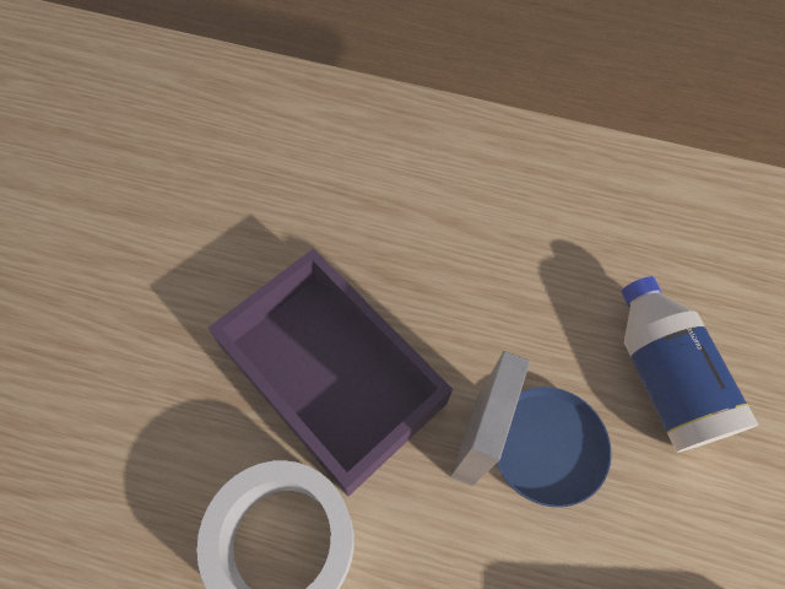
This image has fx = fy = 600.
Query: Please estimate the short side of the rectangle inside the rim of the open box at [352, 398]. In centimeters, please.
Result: 9.3
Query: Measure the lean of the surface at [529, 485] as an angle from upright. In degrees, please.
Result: 90
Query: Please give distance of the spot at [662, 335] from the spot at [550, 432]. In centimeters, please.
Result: 11.8
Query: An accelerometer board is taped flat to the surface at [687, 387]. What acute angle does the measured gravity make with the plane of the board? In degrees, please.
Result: 55
